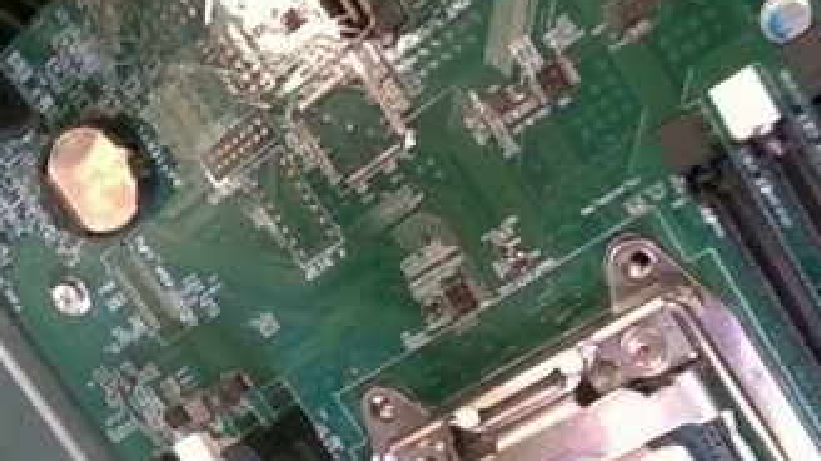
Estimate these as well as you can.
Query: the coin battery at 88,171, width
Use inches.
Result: 0.9 in
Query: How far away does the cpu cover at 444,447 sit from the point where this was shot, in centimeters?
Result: 18.2 cm
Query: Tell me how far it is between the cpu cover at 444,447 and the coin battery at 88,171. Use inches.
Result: 3.3 in
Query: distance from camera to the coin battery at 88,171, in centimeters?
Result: 18.3 cm
